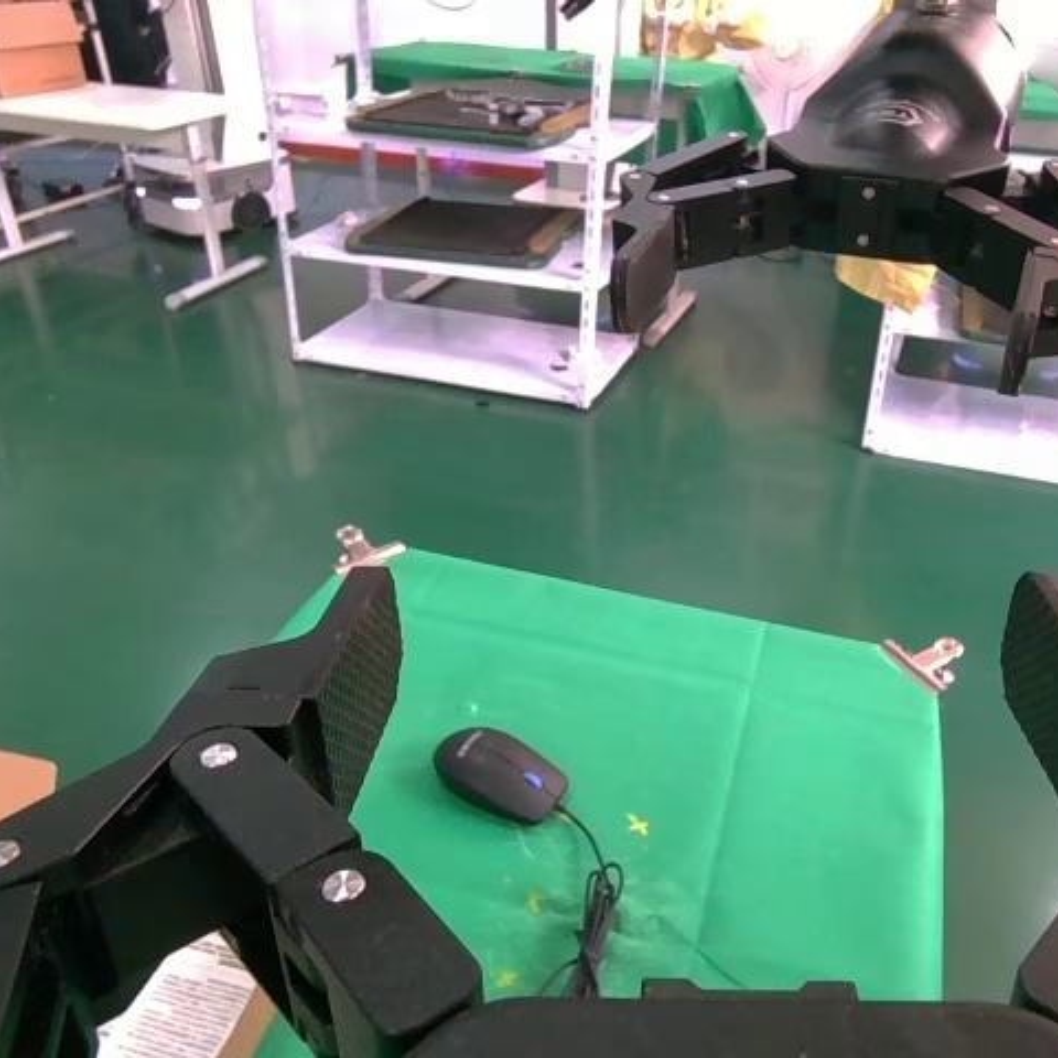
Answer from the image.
Input: gripper aperture needed for the mouse near column 494, row 772? Tell me briefly.
Output: Close to 56 mm.
Input: How long is the mouse near column 494, row 772 in reality? Tell me briefly.
Output: around 105 mm
